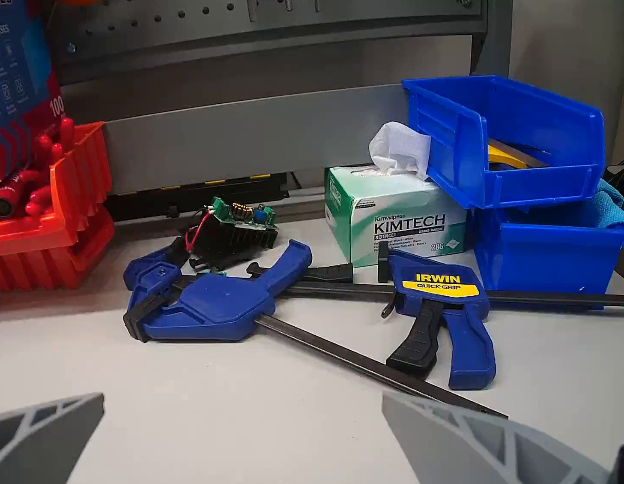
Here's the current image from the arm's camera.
How far into the scene is the point at 510,130, counting from the camera? Answer in centimeters. -> around 43.5 centimeters
How far into the scene is the point at 101,250, counting from the camera? Answer in centimeters. -> around 46.0 centimeters
How far into the scene is the point at 598,170, counting from the camera? Answer in centimeters. -> around 31.9 centimeters
How far into the scene is the point at 485,67, counting from the camera? Answer in centimeters. -> around 49.5 centimeters
How far into the scene is the point at 198,100, counting from the camera? Answer in centimeters. -> around 46.3 centimeters
How far into the scene is the point at 411,164, counting from the camera? Answer in centimeters. -> around 42.9 centimeters
